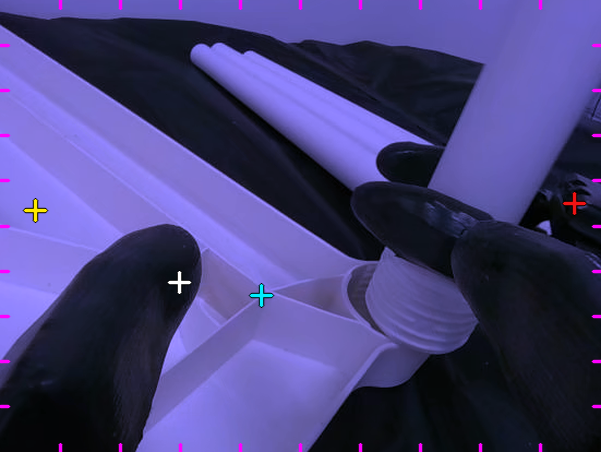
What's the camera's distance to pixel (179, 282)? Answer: roughly 85 mm
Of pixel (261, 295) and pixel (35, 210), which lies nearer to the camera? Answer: pixel (261, 295)
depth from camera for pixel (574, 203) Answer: roughly 160 mm
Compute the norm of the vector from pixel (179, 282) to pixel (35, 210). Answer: roughly 200 mm
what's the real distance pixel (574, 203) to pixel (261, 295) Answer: roughly 128 mm
